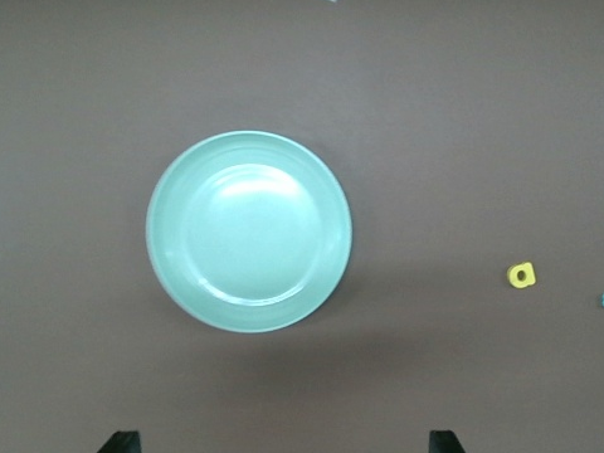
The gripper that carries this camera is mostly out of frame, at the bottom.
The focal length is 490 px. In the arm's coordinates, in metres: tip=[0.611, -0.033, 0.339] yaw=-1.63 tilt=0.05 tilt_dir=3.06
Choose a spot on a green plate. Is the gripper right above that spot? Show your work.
Green plate: at (251, 225)
Where the gripper would land: (307, 271)
Gap right in the image ≈ -0.057 m
Gap up in the image ≈ 0.047 m
Image right, in the arm's axes = (cos(yaw), sin(yaw)) = (cos(-1.63), sin(-1.63)) = (-0.059, -0.998)
Image up, in the arm's axes = (-sin(yaw), cos(yaw)) = (0.998, -0.059)
Move = gap right × image right + gap up × image up = -0.057 × (-0.059, -0.998) + 0.047 × (0.998, -0.059) = (0.050, 0.054) m
Goal = tip + move = (0.611, -0.033) + (0.050, 0.054) = (0.661, 0.021) m
Length of the move = √(0.050² + 0.054²) = 0.074 m
Lined up (within 0.02 m)? 0.074 ≥ 0.02, so no
